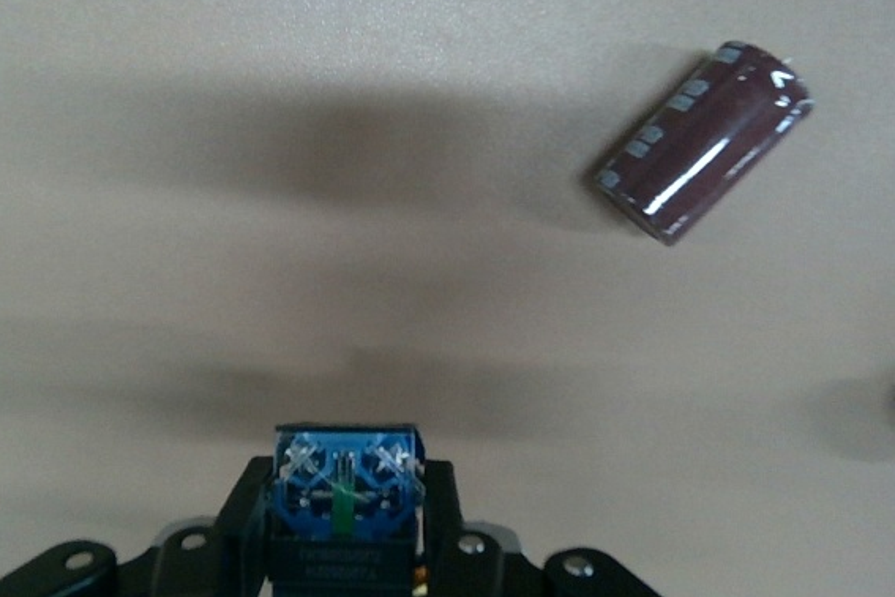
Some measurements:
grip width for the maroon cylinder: 30 mm
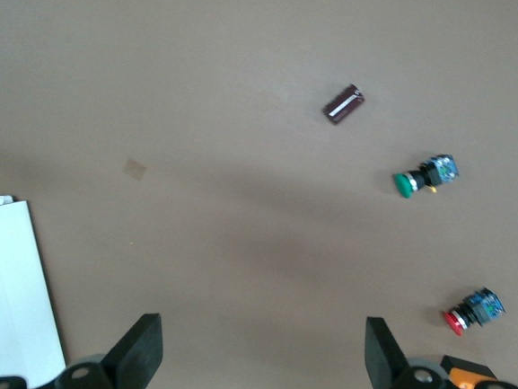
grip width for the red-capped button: 44 mm
